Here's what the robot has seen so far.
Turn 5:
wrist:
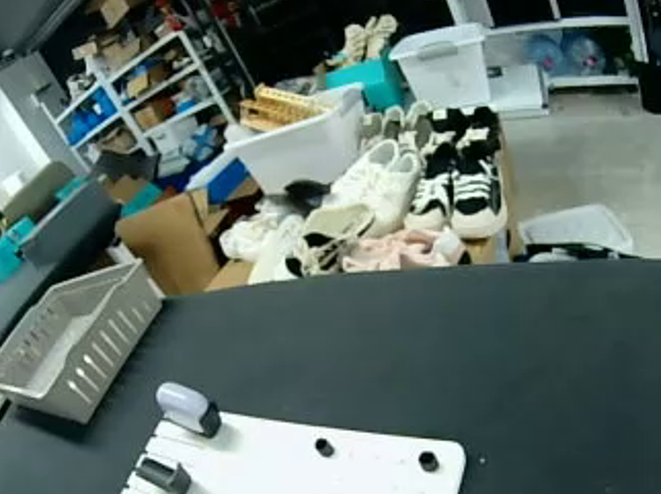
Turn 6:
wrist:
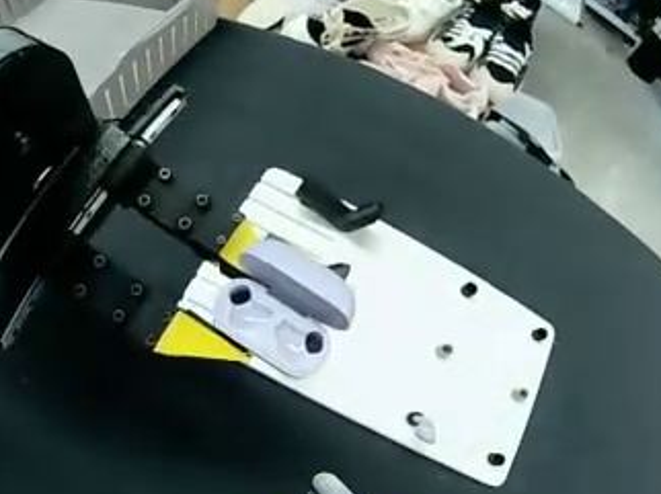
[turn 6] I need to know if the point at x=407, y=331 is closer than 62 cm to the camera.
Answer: yes
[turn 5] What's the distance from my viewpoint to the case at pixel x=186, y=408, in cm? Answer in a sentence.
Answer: The distance from the camera to the case at pixel x=186, y=408 is 32 cm.
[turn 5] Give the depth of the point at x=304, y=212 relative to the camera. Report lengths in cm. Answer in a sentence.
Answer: The z-distance from the camera to the point at x=304, y=212 is 109 cm.
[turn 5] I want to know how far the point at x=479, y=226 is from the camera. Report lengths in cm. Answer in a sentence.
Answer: The point at x=479, y=226 is at a depth of 80 cm.
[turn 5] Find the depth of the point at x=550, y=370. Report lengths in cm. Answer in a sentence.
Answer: The scene depth at the point at x=550, y=370 is 28 cm.
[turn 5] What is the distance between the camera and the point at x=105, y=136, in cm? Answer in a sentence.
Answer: The point at x=105, y=136 is at a depth of 420 cm.
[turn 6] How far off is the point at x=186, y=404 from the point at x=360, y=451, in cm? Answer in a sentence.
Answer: The direct distance between the point at x=360, y=451 and the point at x=186, y=404 works out to 14 cm.
